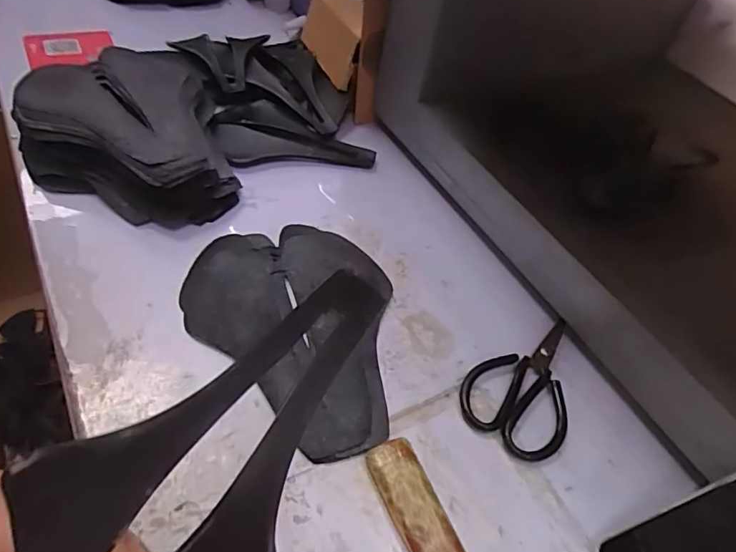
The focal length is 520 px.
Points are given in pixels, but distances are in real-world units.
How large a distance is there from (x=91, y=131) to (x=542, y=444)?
1.853 feet

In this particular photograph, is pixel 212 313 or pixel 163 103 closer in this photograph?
pixel 212 313

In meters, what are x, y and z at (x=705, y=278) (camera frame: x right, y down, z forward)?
(0.346, 0.003, 0.539)

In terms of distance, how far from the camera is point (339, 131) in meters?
0.730

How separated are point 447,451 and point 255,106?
1.749ft

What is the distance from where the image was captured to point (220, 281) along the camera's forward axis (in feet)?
1.765

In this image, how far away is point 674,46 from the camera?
83.9 cm

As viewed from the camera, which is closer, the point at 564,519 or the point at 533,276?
the point at 564,519

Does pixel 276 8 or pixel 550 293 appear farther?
pixel 276 8

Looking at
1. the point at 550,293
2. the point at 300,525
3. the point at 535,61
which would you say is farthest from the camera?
the point at 535,61

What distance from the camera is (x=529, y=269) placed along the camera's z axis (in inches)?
23.40

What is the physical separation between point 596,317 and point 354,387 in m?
0.248

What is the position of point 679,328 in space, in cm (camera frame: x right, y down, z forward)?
(30.1, 5.1, 50.9)

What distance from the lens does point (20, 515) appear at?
24.9 centimetres

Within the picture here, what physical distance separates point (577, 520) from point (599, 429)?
0.096 m

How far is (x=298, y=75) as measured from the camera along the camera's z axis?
0.779 metres

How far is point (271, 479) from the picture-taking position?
0.260 metres

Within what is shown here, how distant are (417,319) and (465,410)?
0.357ft

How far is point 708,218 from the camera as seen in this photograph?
1.907 feet

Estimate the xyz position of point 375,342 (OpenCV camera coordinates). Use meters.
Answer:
(0.008, 0.067, 0.526)

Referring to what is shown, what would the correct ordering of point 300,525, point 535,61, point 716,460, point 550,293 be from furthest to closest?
point 535,61
point 550,293
point 716,460
point 300,525

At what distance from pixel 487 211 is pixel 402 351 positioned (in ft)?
0.715

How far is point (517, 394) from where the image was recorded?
1.663ft
